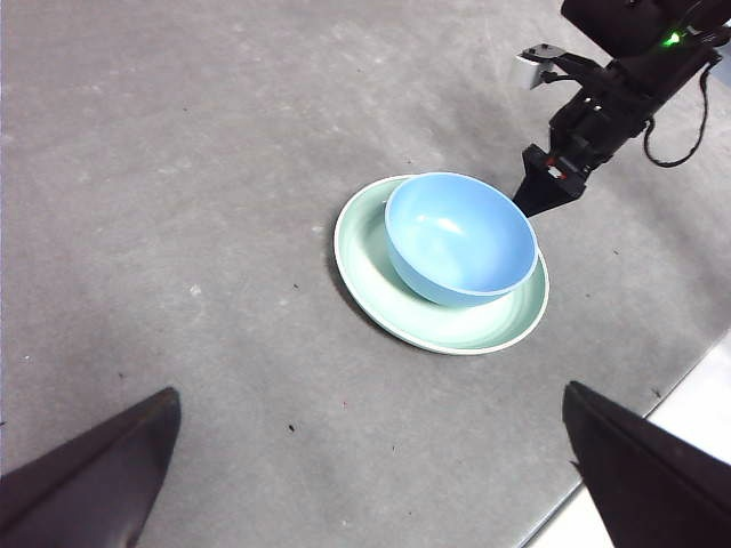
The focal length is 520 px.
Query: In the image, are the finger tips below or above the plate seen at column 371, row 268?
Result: below
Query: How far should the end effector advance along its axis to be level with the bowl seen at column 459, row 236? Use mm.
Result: 378
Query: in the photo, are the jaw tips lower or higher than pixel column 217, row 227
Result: lower
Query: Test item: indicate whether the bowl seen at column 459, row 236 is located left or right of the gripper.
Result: right
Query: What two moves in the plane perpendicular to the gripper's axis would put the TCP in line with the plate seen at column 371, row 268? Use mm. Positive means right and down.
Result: [-3, 86]
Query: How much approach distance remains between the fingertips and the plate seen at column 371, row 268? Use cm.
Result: 33.0
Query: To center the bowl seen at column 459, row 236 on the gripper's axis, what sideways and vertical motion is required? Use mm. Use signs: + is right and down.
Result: [82, 70]
